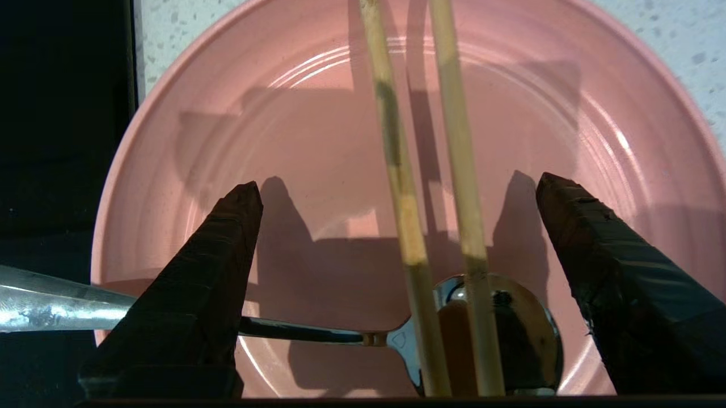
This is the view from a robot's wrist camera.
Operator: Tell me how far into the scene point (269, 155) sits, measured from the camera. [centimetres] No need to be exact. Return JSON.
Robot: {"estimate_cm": 16}
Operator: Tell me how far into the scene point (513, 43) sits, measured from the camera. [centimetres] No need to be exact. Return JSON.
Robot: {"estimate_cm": 16}
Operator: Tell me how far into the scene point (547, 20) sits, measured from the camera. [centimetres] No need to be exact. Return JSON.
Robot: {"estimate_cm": 15}
